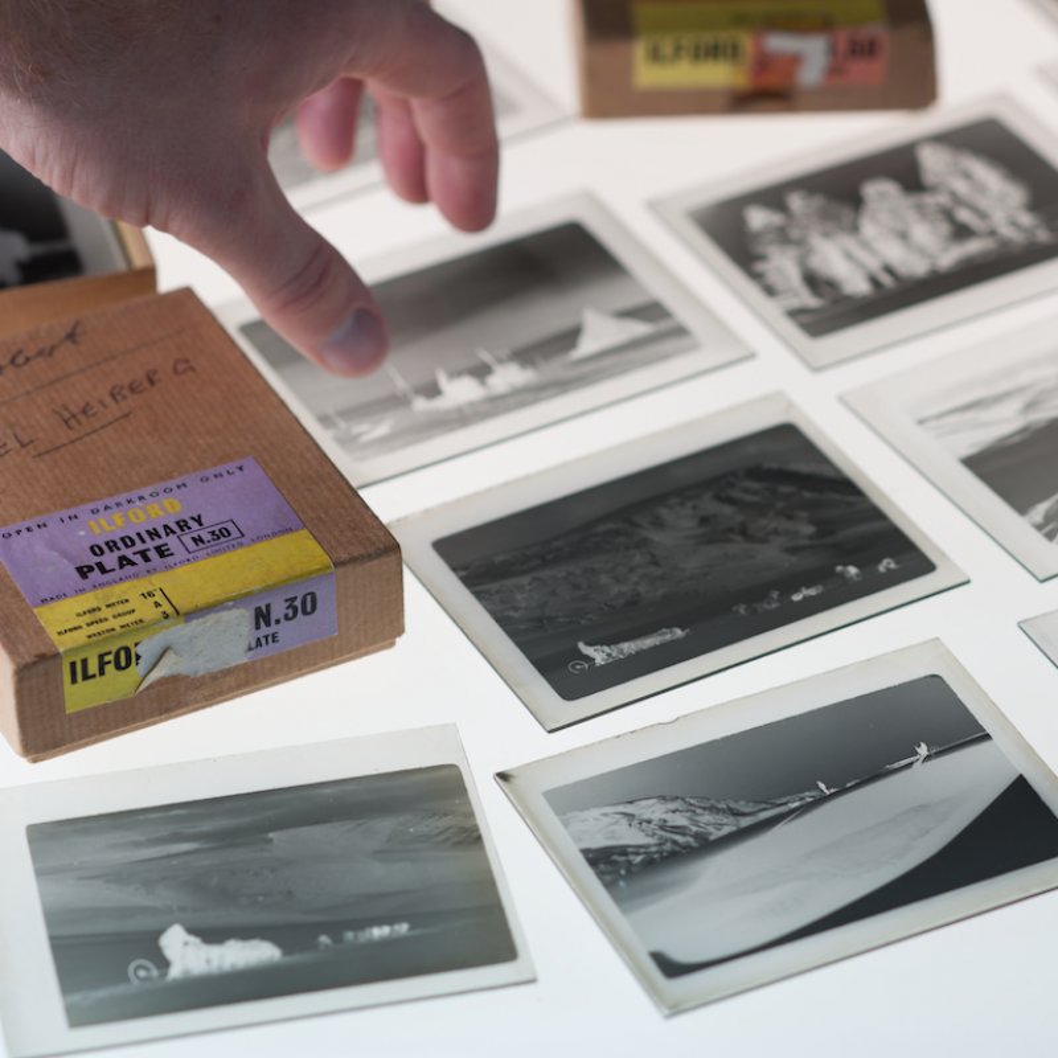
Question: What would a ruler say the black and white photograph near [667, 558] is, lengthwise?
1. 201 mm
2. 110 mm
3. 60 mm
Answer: 2. 110 mm

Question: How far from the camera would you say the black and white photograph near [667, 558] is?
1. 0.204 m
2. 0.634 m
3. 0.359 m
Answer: 2. 0.634 m

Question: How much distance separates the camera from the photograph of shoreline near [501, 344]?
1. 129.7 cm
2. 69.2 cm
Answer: 2. 69.2 cm

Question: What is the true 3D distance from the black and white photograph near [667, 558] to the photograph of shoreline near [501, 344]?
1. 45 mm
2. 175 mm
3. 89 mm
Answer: 3. 89 mm

